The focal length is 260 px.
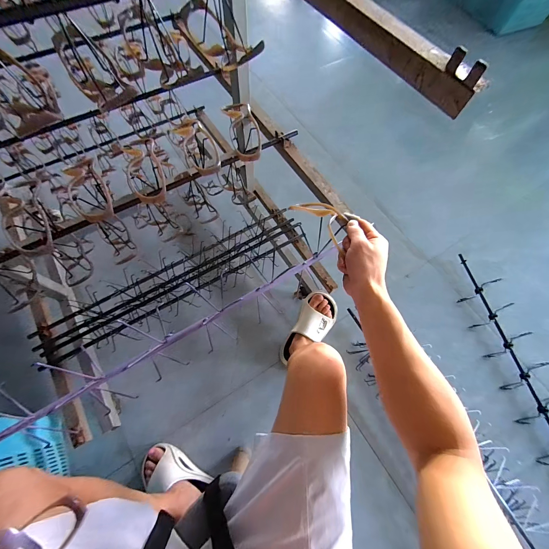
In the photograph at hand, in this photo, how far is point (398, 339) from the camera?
325 millimetres

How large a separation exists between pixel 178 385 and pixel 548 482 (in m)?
1.033

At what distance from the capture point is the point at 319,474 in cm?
34.2

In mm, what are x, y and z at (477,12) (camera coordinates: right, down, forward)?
(1179, -1521, 1525)

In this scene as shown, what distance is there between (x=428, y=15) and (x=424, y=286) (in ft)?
6.226

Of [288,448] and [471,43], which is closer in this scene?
[288,448]

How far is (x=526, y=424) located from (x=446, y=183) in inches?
34.85

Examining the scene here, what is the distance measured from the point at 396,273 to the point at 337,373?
2.272 ft

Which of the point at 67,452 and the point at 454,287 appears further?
the point at 454,287

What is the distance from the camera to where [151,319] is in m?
0.694

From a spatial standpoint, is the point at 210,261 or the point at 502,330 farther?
the point at 502,330

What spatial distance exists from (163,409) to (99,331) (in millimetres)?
279

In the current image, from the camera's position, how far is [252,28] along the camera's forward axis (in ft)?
3.630

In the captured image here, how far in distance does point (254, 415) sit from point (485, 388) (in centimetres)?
70.5

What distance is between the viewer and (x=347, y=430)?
0.386 m

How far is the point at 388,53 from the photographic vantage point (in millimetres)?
291

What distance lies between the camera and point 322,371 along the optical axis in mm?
381

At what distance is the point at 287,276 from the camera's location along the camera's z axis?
0.881 m

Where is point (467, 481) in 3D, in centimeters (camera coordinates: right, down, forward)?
(18.4, 19.7, 25.0)

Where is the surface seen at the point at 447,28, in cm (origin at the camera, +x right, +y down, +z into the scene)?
(108.7, -154.4, 165.3)

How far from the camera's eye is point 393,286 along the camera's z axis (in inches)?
37.81

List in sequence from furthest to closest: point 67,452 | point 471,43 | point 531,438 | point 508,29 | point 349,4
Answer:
point 471,43 > point 508,29 > point 531,438 > point 67,452 > point 349,4

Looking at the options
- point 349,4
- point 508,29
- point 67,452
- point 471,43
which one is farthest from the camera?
point 471,43
